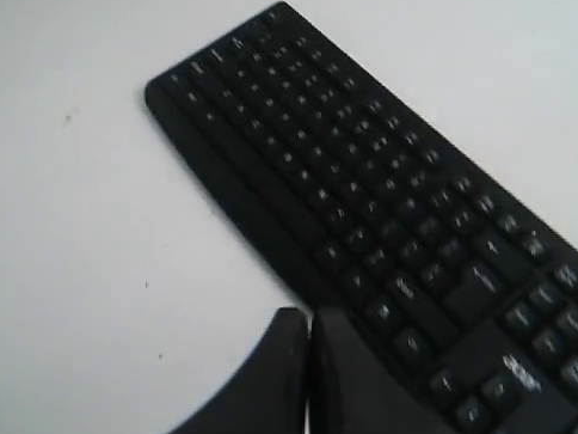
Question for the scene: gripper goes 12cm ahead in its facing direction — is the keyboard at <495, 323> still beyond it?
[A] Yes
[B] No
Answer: A
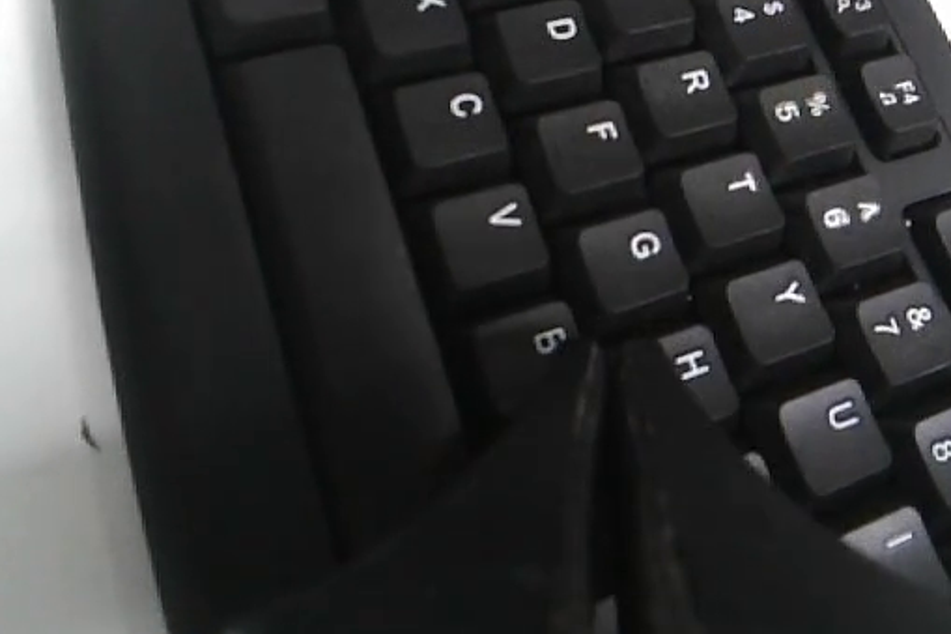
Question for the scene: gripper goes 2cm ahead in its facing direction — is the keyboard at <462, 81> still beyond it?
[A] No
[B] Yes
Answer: B
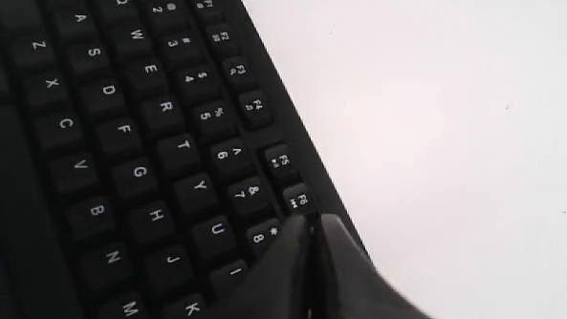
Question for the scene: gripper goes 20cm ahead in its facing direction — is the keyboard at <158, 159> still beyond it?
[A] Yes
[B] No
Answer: B
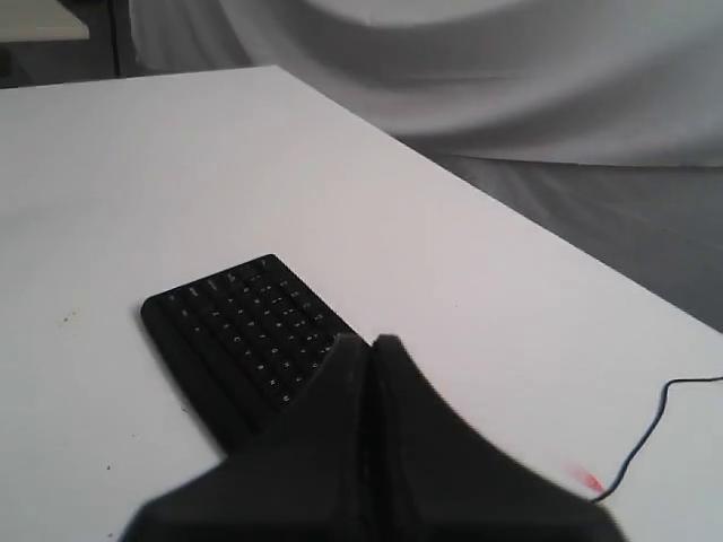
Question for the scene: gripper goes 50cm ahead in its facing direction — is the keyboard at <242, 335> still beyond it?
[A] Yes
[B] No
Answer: B
